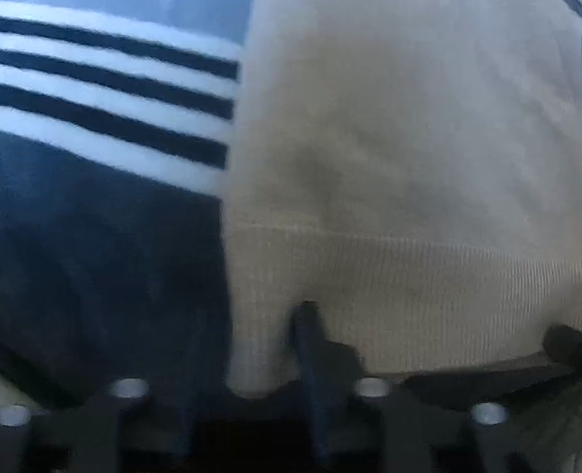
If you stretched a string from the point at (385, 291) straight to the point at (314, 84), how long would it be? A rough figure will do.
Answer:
9 centimetres
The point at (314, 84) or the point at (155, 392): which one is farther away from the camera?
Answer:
the point at (314, 84)
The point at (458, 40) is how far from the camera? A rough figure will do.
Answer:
18 centimetres
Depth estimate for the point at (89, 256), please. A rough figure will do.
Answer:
14 centimetres
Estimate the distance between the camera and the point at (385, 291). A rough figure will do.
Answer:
15 centimetres
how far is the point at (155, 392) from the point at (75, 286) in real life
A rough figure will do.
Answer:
8 centimetres
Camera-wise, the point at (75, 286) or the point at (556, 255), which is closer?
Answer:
the point at (75, 286)
